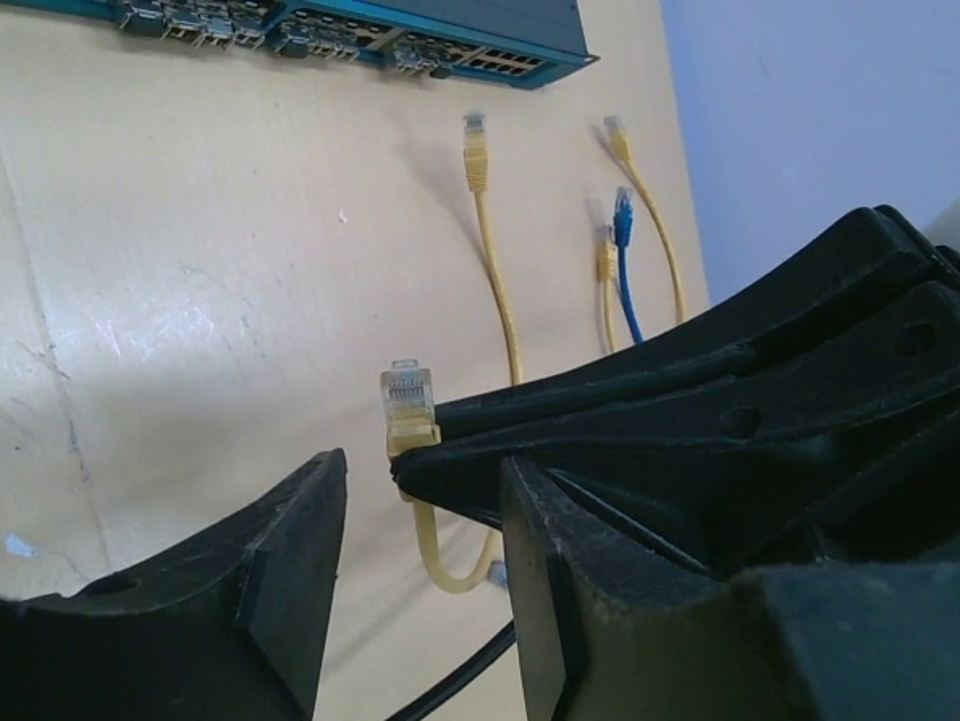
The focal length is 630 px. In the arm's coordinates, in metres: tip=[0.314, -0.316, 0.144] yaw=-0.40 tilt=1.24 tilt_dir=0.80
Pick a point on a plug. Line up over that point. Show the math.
Plug: pixel (408, 396)
Spot straight below the gripper: (182, 485)
Gap right in the picture ≈ -0.005 m (measured in the arm's xy plane; from this camera angle, the point appears right of the landing spot)
Gap up in the picture ≈ 0.016 m
Picture right, in the arm's axes = (cos(yaw), sin(yaw)) = (cos(-0.40), sin(-0.40)) = (0.921, -0.389)
Picture up, in the arm's axes = (-sin(yaw), cos(yaw)) = (0.389, 0.921)
Move = gap right × picture right + gap up × picture up = -0.005 × (0.921, -0.389) + 0.016 × (0.389, 0.921) = (0.002, 0.017) m
New position = tip + move = (0.314, -0.316) + (0.002, 0.017) = (0.316, -0.299) m
Length of the move = √(0.002² + 0.017²) = 0.017 m
Lined up before the move (within 0.02 m)? 0.017 < 0.02, so yes
